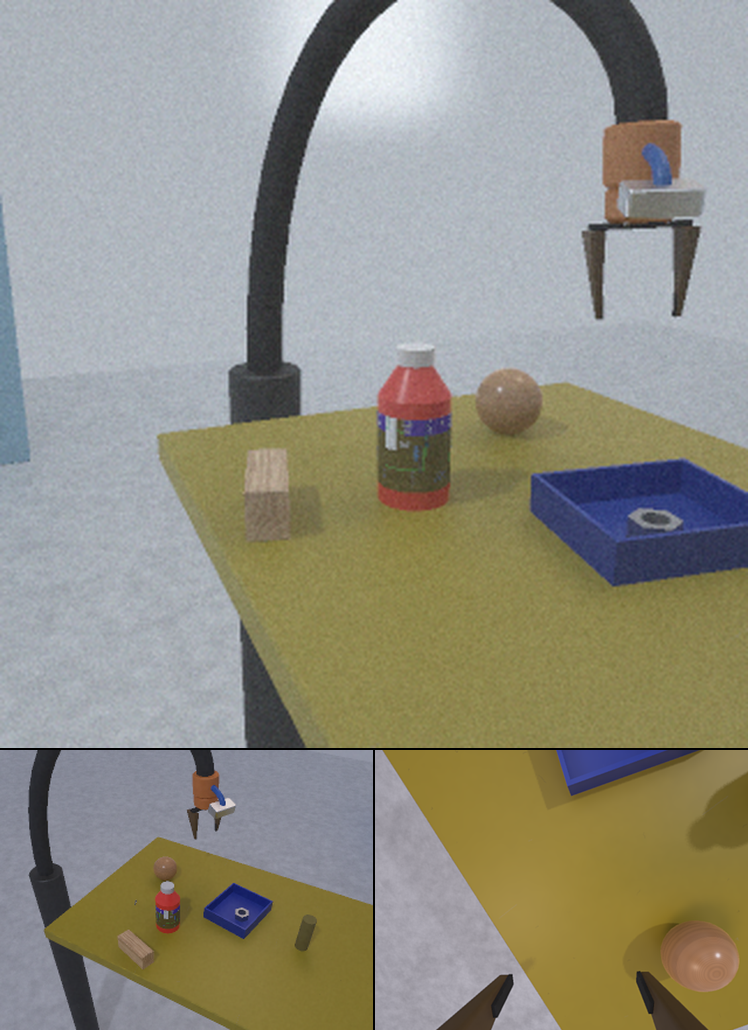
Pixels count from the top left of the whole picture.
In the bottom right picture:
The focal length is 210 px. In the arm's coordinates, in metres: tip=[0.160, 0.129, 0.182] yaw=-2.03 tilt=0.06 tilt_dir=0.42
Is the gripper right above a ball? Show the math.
Ball: at (699, 956)
Spot straight below the gripper: (584, 911)
Offset right in the image ≈ 0.098 m
Offset up in the image ≈ -0.021 m
Image right, in the arm's axes = (cos(yaw), sin(yaw)) = (cos(-2.03), sin(-2.03)) = (-0.443, -0.896)
Image up, in the arm's axes = (-sin(yaw), cos(yaw)) = (0.896, -0.443)
Move = offset right * image right + offset up * image up = 0.098 * (-0.443, -0.896) + (-0.021) * (0.896, -0.443) = (-0.062, -0.079) m
New position = tip + move = (0.160, 0.129) + (-0.062, -0.079) = (0.098, 0.050) m
Distance to move = sqrt((-0.062)^2 + (-0.079)^2) = 0.100 m
Lined up (within 0.02 m)? 0.100 >= 0.02, so no
